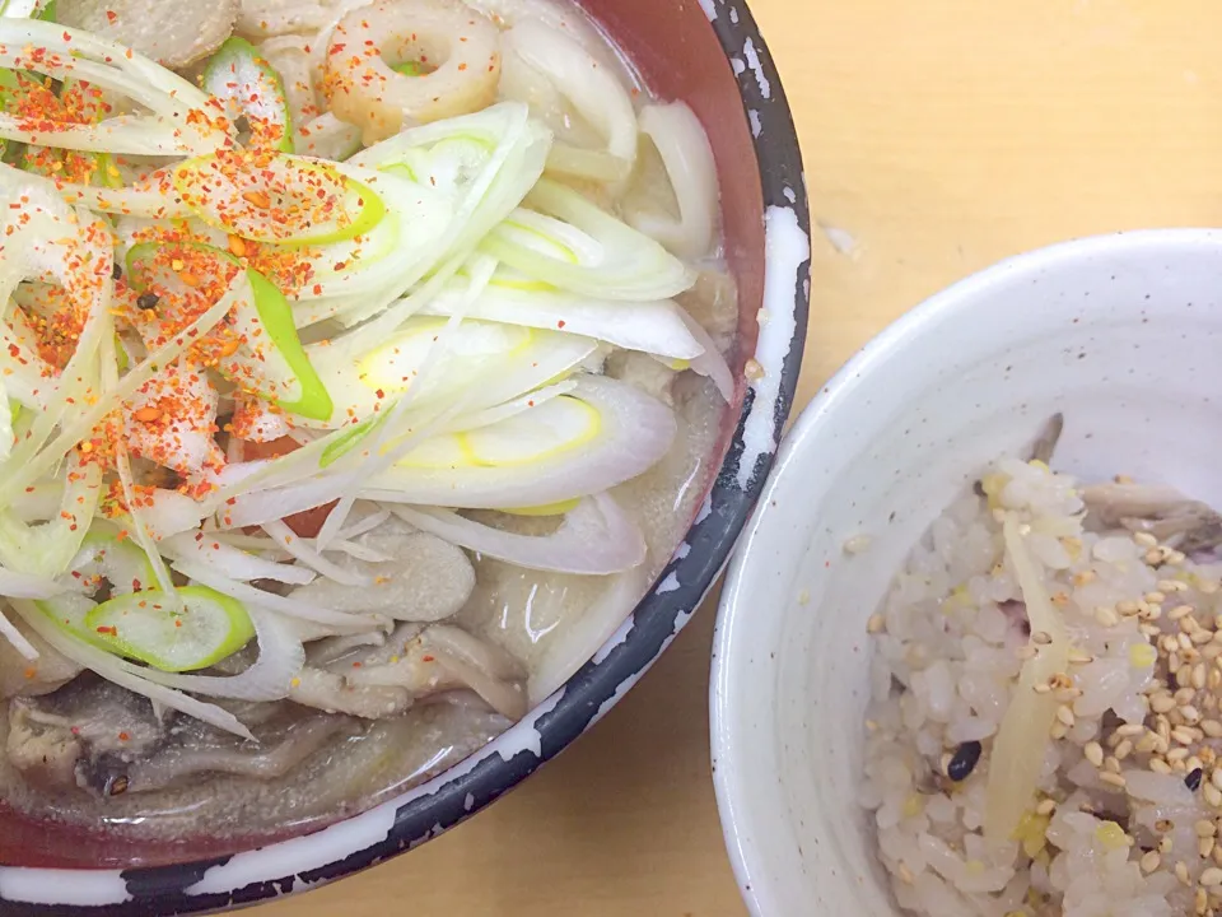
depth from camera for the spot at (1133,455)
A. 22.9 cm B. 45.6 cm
A.
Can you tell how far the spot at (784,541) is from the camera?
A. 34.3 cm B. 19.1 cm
B.
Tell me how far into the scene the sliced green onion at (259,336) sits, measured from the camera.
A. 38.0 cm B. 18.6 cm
B.
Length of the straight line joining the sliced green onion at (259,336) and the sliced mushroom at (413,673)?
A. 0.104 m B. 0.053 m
B.
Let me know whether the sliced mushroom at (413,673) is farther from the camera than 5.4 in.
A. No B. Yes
B.
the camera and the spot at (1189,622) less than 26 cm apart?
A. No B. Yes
B.
